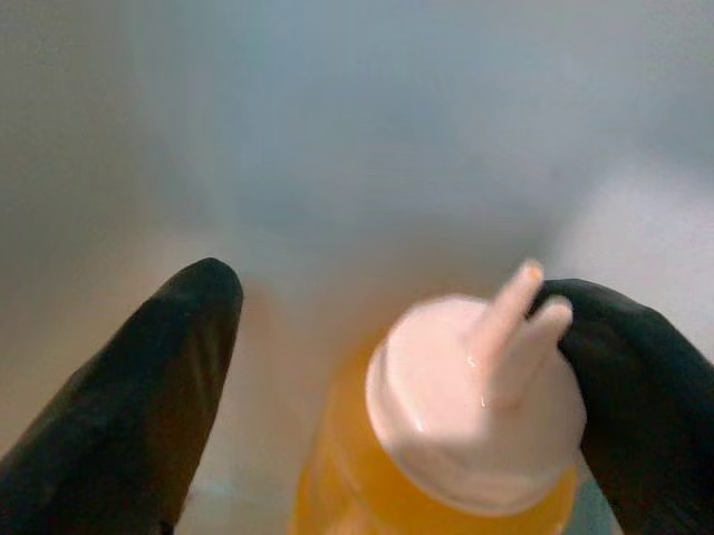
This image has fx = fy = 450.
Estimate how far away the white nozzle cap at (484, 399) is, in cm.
7.0
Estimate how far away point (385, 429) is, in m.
0.071
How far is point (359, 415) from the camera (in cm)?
7.8
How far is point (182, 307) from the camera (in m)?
0.070
